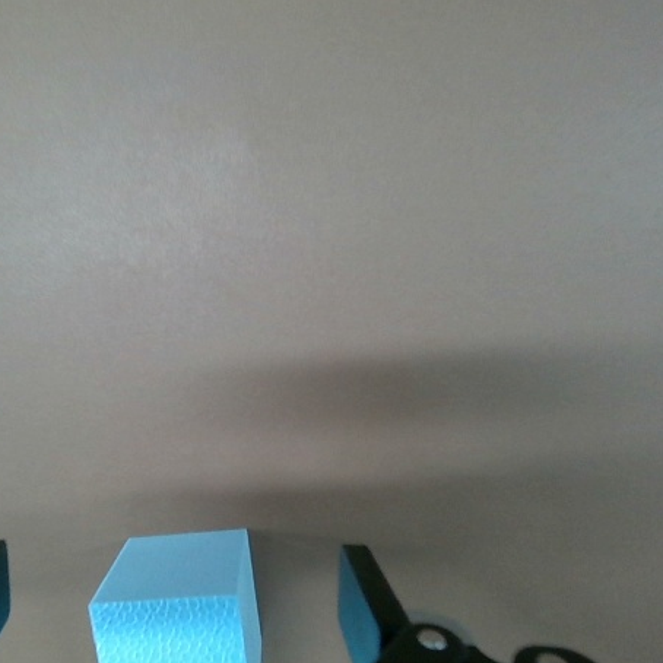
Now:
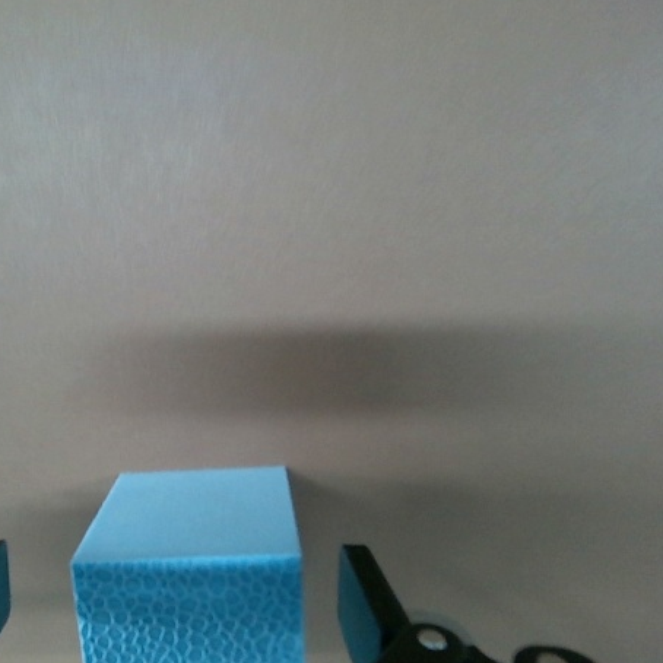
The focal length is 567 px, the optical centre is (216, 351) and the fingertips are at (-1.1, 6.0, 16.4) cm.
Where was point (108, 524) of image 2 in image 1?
[115, 579]
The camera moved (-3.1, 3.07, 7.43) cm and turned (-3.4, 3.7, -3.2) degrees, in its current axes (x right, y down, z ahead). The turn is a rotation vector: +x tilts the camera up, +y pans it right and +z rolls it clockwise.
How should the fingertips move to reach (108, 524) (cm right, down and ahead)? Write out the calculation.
Same point in image 1: (115, 579)
Lens distortion: small
With the camera's turn undone = (115, 579) rotated by (3.4, -3.7, 3.2) degrees = (68, 537)
Parallax in x = 68 - 108 = -40 px
Pixels from centre = 68 - 216 = -148 px
Depth = (focal length * move right - pixels from centre * move ahead) / parallax = (567 * (-3.1) - (-148) * 7.43) / (-40) = (-1757.7 - (-1099.64)) / (-40) = -658.06 / (-40) = 16.5 cm
Right of the camera = (x - centre x) * depth / focal length = (108 - 216) * 16.5 / 567 = -3.1 cm
Down from the camera = (y - centre y) * depth / focal length = (524 - 351) * 16.5 / 567 = 5.0 cm
From the fingertips = (right, down, depth) - fingertips = (-3.1, 5.0, 16.5) - (-1.1, 6.0, 16.4) = (-2.0, -1.0, 0.1) cm
Would the fingertips close on that exact spot? maybe
